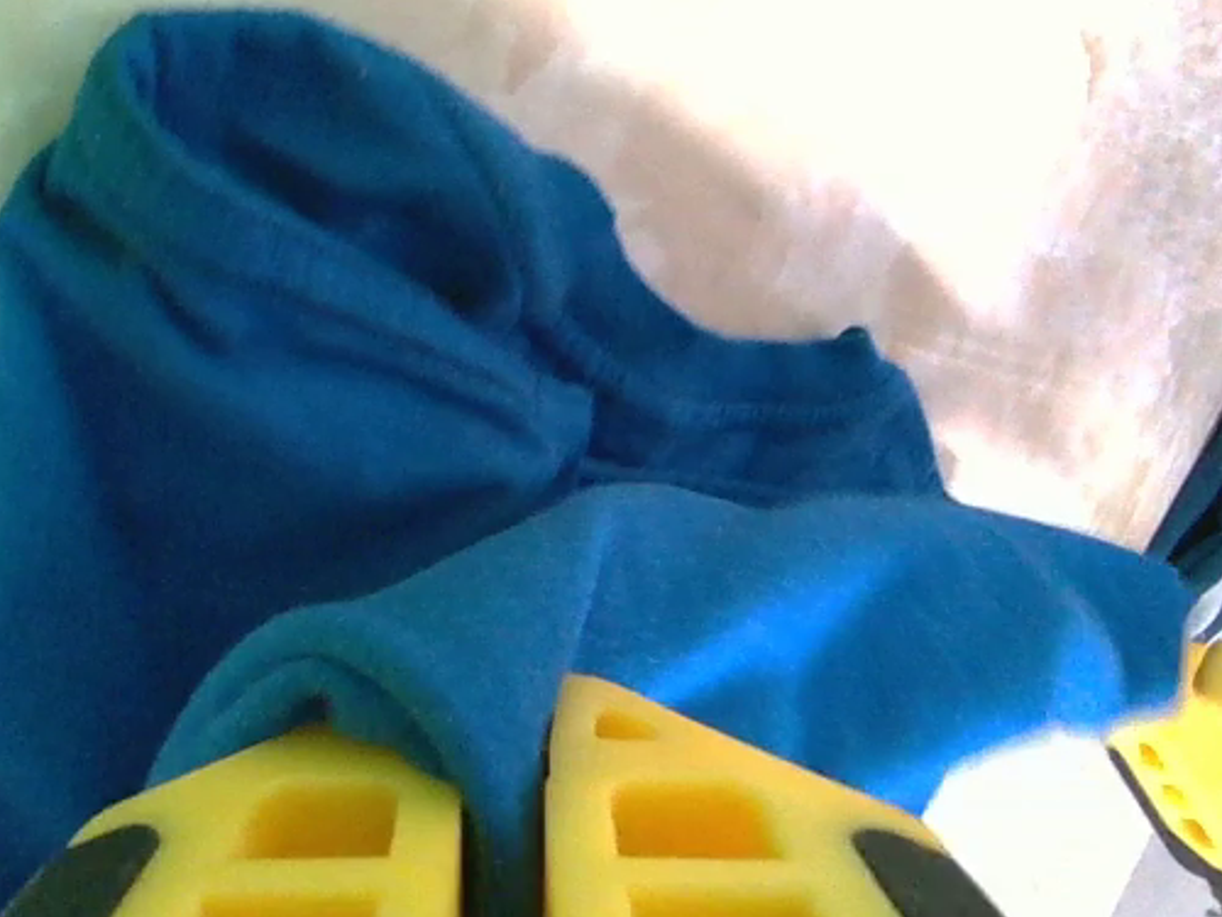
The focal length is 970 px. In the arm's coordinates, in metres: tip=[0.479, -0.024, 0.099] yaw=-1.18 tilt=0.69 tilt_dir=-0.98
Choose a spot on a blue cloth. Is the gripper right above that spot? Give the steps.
Blue cloth: pixel (343, 380)
Spot straight below the gripper: (222, 491)
Gap right in the image: about 0.020 m
Gap up in the image: about 0.014 m
Image right, in the arm's axes = (cos(yaw), sin(yaw)) = (cos(-1.18), sin(-1.18)) = (0.381, -0.925)
Image up, in the arm's axes = (-sin(yaw), cos(yaw)) = (0.925, 0.381)
Move = gap right * image right + gap up * image up = 0.020 * (0.381, -0.925) + 0.014 * (0.925, 0.381) = (0.021, -0.013) m
Target = tip + move = (0.479, -0.024) + (0.021, -0.013) = (0.500, -0.037) m
Distance to move = sqrt(0.021^2 + (-0.013)^2) = 0.025 m
Lined up (within 0.02 m)? 0.025 >= 0.02, so no
